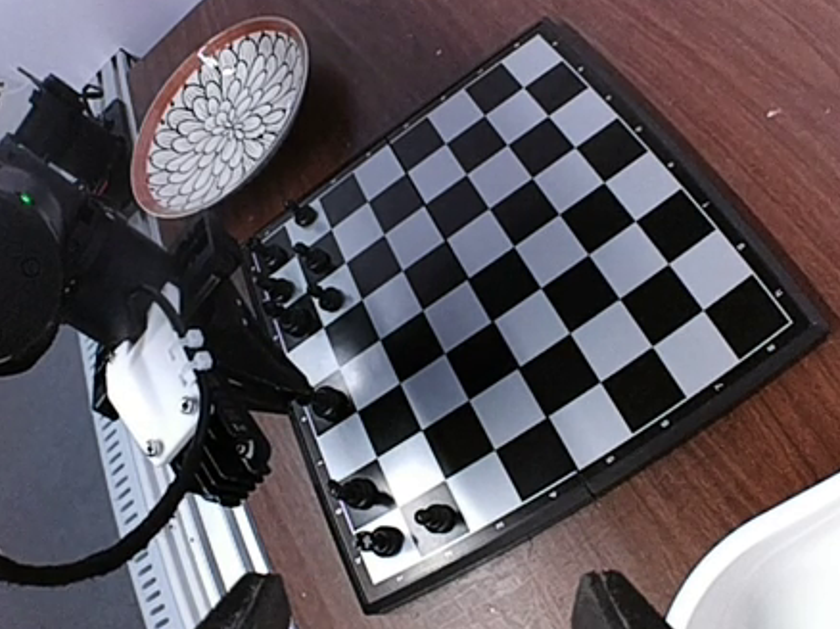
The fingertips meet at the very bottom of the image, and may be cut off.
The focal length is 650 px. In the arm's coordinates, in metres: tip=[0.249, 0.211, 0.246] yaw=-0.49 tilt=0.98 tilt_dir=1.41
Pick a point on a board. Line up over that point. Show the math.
Board: at (566, 300)
Where the gripper would land: (640, 577)
Gap right in the image ≈ -0.021 m
Gap up in the image ≈ 0.145 m
Image right, in the arm's axes = (cos(yaw), sin(yaw)) = (cos(-0.49), sin(-0.49)) = (0.882, -0.471)
Image up, in the arm's axes = (-sin(yaw), cos(yaw)) = (0.471, 0.882)
Move = gap right × image right + gap up × image up = -0.021 × (0.882, -0.471) + 0.145 × (0.471, 0.882) = (0.050, 0.138) m
Goal = tip + move = (0.249, 0.211) + (0.050, 0.138) = (0.299, 0.349) m
Length of the move = √(0.050² + 0.138²) = 0.147 m
Lined up to begin with (within 0.02 m)? 0.147 ≥ 0.02, so no
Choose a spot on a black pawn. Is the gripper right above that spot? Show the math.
Black pawn: at (438, 516)
Where the gripper would land: (640, 577)
Gap right in the image ≈ -0.098 m
Gap up in the image ≈ 0.039 m
Image right, in the arm's axes = (cos(yaw), sin(yaw)) = (cos(-0.49), sin(-0.49)) = (0.882, -0.471)
Image up, in the arm's axes = (-sin(yaw), cos(yaw)) = (0.471, 0.882)
Move = gap right × image right + gap up × image up = -0.098 × (0.882, -0.471) + 0.039 × (0.471, 0.882) = (-0.068, 0.081) m
Goal = tip + move = (0.249, 0.211) + (-0.068, 0.081) = (0.181, 0.292) m
Length of the move = √((-0.068)² + 0.081²) = 0.106 m
Lined up (within 0.02 m)? 0.106 ≥ 0.02, so no
